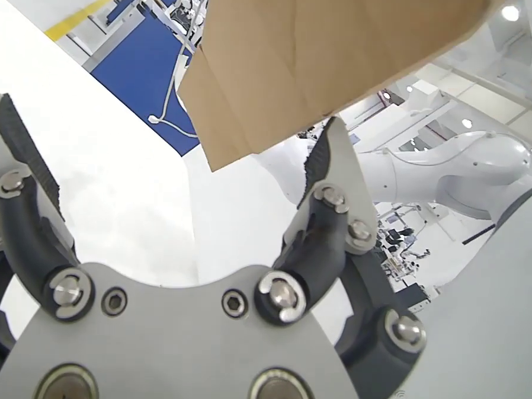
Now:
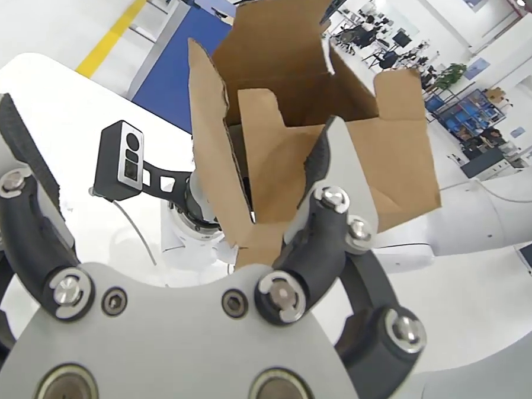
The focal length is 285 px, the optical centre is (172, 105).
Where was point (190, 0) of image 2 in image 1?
[146, 11]
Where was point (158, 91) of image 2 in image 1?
hidden
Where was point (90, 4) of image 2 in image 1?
[28, 2]
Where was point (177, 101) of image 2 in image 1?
hidden
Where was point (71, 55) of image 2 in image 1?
out of view
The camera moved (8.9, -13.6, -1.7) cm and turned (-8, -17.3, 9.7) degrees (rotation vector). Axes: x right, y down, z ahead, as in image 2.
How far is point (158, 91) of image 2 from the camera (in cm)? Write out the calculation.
Match in image 1: hidden, so can't triangulate
Depth by eye: about 128.9 cm
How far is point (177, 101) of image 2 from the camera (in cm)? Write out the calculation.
Match in image 1: hidden, so can't triangulate
Depth by eye: about 129.9 cm
